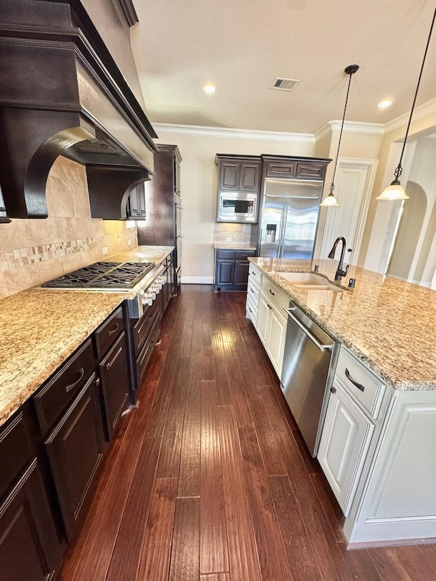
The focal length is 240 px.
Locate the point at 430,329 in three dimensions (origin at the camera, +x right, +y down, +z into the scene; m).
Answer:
(1.10, 0.20, 1.24)

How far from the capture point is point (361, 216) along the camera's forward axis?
477 centimetres

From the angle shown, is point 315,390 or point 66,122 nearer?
point 66,122

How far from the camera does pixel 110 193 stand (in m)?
2.25

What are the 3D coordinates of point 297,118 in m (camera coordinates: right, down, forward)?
(1.35, -2.92, 4.07)

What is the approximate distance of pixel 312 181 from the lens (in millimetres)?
4410

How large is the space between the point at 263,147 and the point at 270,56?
2303 millimetres

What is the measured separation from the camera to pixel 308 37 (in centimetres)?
228

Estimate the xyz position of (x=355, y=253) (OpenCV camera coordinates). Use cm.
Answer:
(287, -78, 501)

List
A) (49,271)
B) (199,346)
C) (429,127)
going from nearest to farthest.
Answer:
1. (49,271)
2. (199,346)
3. (429,127)

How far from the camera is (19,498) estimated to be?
69 centimetres

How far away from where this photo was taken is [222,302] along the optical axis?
13.9 ft

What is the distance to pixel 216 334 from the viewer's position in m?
3.07

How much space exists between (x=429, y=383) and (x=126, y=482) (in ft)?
5.14

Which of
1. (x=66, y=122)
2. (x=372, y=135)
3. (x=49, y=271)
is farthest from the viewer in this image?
(x=372, y=135)

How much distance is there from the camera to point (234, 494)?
1319 mm

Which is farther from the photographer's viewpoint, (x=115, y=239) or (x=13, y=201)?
(x=115, y=239)

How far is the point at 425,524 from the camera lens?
112 cm

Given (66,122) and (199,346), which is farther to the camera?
(199,346)

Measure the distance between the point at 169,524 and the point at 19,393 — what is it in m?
1.06

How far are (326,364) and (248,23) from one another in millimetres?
2921

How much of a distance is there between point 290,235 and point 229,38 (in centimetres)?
296

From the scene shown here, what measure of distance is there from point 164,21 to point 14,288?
2.58 metres
